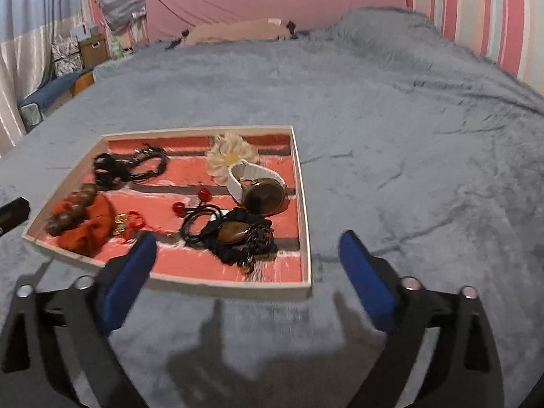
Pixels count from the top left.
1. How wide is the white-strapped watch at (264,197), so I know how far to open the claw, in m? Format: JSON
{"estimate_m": 0.065}
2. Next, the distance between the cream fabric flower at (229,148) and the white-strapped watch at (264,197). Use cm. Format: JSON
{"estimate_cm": 9.8}
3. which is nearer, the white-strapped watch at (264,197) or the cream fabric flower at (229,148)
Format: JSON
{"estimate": "white-strapped watch"}
